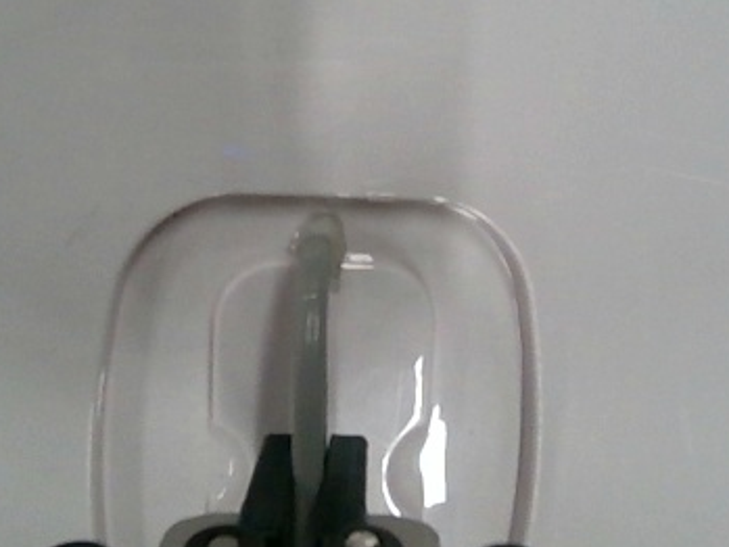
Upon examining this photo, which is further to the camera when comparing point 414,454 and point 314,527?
point 414,454

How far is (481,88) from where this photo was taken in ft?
0.558

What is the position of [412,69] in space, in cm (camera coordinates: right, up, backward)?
(1.0, 4.3, -16.8)

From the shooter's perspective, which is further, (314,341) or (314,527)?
(314,341)

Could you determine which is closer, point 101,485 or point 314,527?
point 314,527

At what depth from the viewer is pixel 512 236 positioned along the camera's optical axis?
178 mm

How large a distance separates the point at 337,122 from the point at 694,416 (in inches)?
4.24

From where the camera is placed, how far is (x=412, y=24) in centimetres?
16.5

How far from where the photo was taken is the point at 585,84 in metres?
0.172

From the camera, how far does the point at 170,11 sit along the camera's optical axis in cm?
16.0

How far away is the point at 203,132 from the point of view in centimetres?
16.6

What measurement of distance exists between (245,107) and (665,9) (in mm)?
93

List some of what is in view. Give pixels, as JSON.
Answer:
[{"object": "thin clear handle", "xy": [312, 303]}]

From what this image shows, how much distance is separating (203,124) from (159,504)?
3.33 inches

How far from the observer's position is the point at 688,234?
0.182m

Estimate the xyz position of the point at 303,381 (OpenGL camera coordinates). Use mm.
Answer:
(-12, -22, -169)

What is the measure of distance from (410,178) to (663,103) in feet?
0.191

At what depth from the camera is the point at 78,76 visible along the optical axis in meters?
0.161
